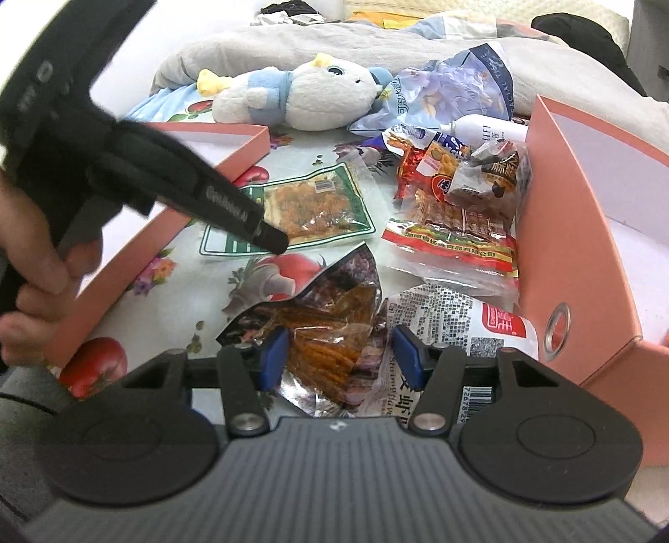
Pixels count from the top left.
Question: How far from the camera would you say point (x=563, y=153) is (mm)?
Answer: about 152 millimeters

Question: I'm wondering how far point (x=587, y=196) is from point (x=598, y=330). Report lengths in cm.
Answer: about 6.8 centimeters

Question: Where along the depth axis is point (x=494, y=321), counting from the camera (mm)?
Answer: about 138 millimeters

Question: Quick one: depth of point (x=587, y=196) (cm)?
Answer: about 10.9 centimeters

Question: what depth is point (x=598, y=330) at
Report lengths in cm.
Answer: about 7.7 centimeters

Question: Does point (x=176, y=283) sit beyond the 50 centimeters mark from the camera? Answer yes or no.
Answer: no

